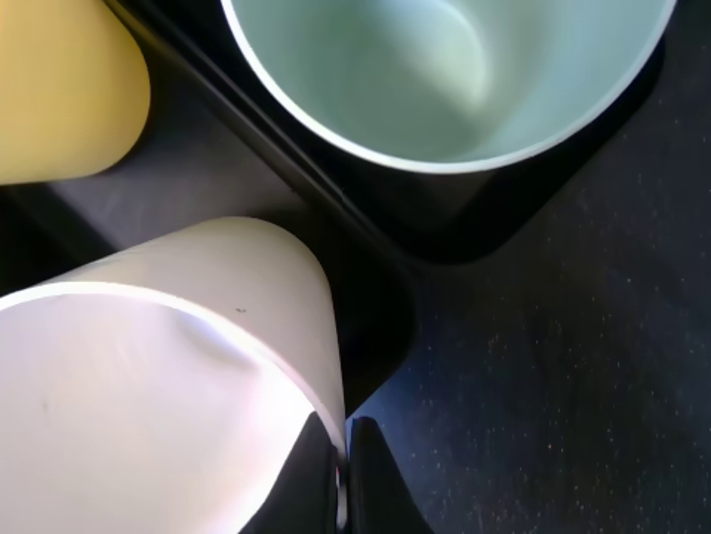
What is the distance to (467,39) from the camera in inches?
6.01

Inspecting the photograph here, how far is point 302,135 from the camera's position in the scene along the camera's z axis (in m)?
0.161

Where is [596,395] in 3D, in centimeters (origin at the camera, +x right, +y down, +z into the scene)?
(8.3, 4.4, 16.9)

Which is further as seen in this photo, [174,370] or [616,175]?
[616,175]

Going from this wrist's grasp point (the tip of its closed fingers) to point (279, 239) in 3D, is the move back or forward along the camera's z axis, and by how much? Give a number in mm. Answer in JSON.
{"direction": "forward", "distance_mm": 48}

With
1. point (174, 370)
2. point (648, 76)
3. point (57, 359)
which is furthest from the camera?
point (648, 76)

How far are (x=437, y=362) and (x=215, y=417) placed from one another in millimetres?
76

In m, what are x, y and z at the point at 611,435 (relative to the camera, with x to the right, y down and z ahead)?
(0.089, 0.059, 0.170)

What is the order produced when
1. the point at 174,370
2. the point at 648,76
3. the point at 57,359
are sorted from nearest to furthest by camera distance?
the point at 57,359, the point at 174,370, the point at 648,76

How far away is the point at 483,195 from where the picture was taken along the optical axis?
0.163 m

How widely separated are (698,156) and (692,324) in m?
0.055

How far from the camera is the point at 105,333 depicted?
4.67 inches

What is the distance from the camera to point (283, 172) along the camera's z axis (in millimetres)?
161

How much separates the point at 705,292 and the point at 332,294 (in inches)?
4.91

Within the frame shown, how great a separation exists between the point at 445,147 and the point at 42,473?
134 mm

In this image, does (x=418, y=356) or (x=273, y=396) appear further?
(x=418, y=356)

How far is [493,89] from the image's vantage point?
150 millimetres

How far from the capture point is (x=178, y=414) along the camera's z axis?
127 millimetres

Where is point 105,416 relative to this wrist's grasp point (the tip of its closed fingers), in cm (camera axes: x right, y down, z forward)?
(-5.6, 0.0, 1.5)

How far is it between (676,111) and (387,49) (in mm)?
94

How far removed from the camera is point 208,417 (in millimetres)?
132

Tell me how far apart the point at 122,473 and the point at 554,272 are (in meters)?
0.140

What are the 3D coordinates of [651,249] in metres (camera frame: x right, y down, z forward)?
(0.098, -0.006, 0.163)

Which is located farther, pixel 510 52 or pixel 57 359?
pixel 510 52

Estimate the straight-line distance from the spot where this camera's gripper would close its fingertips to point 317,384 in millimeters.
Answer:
25

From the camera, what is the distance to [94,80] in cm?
11.3

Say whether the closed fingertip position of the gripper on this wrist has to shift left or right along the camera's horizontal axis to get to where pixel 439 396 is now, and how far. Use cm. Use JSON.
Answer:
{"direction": "right", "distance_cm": 3.2}
